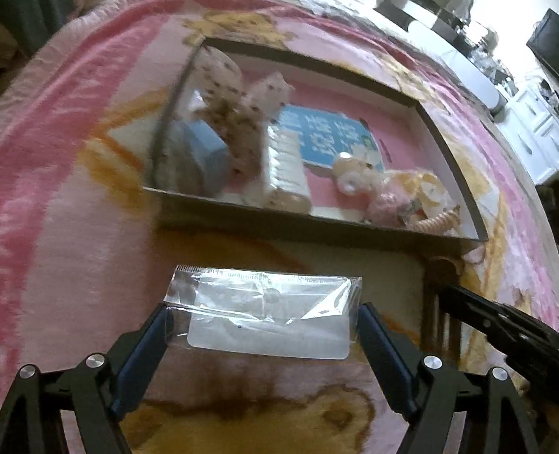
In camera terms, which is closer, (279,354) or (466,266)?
(279,354)

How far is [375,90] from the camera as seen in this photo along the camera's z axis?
307mm

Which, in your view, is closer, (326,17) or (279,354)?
(279,354)

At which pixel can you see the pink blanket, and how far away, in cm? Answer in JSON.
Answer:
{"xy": [49, 223], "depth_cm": 12.9}

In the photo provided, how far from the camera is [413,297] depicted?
18.8 centimetres

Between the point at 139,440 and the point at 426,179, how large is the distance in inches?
11.83

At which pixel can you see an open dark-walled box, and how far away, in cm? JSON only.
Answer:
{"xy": [284, 221], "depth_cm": 15.0}

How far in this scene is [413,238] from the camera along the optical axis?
181 mm

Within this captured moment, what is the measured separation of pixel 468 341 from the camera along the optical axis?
0.181 m

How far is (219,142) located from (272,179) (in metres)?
0.038

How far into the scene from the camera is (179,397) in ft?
0.353

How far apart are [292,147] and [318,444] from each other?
0.610ft

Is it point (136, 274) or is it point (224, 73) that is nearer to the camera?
point (136, 274)

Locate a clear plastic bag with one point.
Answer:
(263,305)

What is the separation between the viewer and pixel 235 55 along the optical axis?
25.6 centimetres

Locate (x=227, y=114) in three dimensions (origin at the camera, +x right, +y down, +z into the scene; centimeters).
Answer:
(-3.8, -8.4, 18.3)

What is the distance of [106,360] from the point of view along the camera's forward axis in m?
0.062

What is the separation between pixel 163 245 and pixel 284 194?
0.079 meters

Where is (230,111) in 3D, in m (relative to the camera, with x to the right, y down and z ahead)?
(-0.035, -0.087, 0.184)

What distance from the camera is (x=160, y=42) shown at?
272 mm
